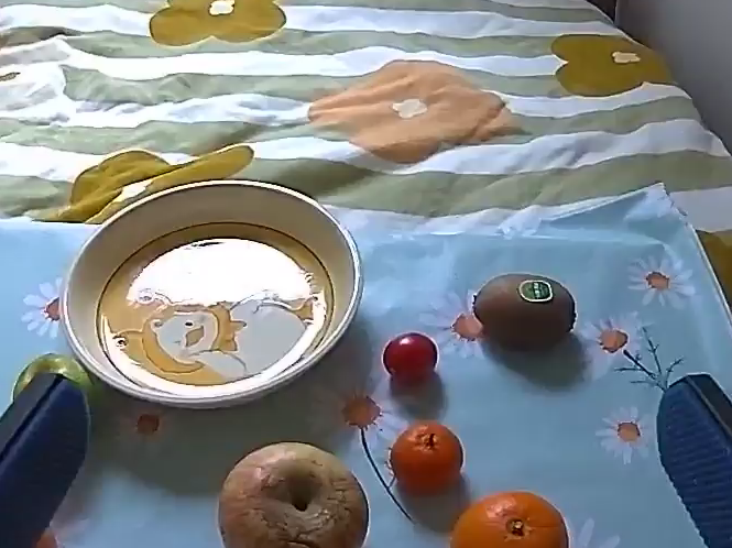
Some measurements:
Moving the center of a region of interest from the kiwi over to the brownish apple, is the horizontal move to the left or right?
A. left
B. right
Answer: A
If the brownish apple slides right in the image, does the sideways gap between it and the kiwi get smaller?
A. no
B. yes
Answer: B
If you push the bowl seen at column 211, row 197 toward the centre of the photo, on which side of it are you, left or right?
A. right
B. left
Answer: B
